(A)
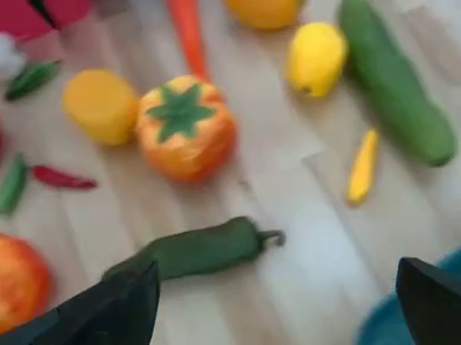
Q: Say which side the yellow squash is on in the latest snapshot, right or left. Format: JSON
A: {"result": "right"}
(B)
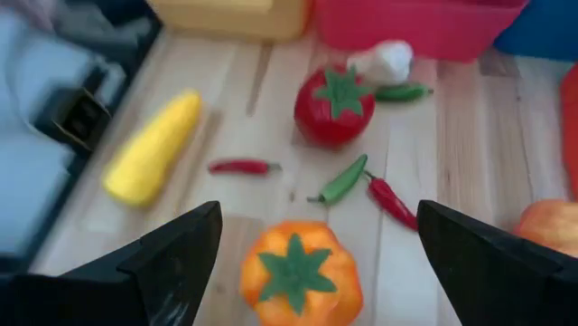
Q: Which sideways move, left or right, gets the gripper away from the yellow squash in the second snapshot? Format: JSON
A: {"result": "right"}
